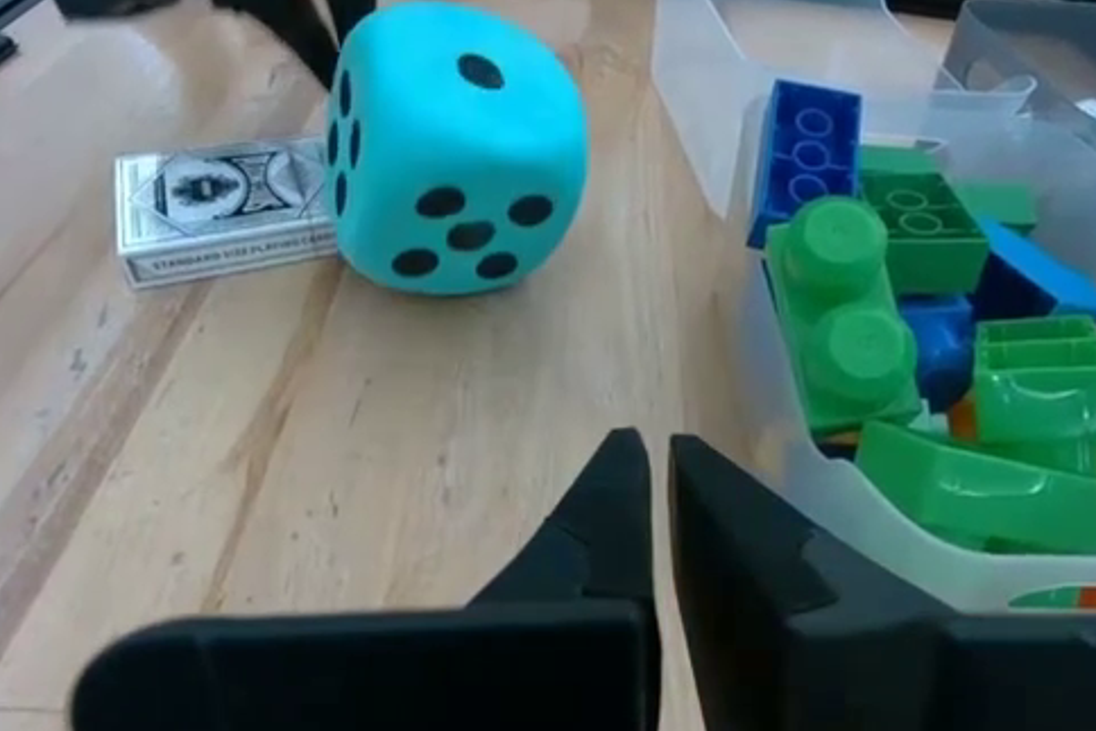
Where, left or right, would the small green block at pixel (936, 238) be in a top-bottom flipped copy of the picture?
(A) left
(B) right
Answer: (B)
Moving the small green block at pixel (936, 238) which way, left or right, would make it more off-centre in the picture?
(A) left
(B) right
Answer: (B)
